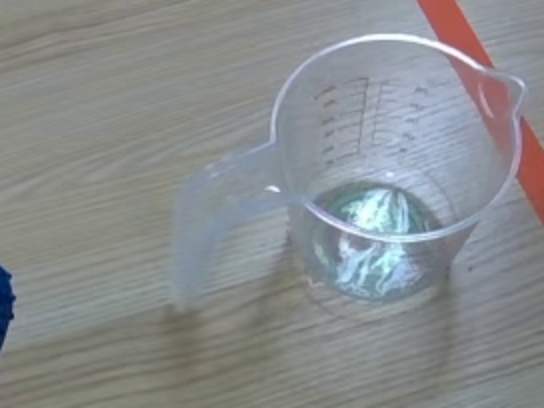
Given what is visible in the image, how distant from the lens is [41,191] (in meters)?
0.39

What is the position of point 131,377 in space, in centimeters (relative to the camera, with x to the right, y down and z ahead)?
(-6.2, 7.6, 34.0)

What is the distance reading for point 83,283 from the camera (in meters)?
0.36

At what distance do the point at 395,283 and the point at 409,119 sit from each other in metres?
0.07

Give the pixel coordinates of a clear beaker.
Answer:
(385, 133)

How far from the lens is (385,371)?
1.110 ft

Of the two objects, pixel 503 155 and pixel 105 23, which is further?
pixel 105 23

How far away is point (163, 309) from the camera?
1.166ft

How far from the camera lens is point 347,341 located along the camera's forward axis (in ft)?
1.14

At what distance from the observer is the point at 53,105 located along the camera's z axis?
41.8 centimetres

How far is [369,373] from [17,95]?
9.33 inches

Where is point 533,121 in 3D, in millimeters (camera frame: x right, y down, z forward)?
(133, -42, 405)

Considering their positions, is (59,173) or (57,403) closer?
(57,403)

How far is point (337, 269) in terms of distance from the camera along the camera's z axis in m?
0.34

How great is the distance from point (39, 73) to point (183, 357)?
0.606ft

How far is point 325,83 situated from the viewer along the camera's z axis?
331 millimetres

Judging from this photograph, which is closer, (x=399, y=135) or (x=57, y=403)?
(x=57, y=403)

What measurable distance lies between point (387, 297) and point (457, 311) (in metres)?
0.03
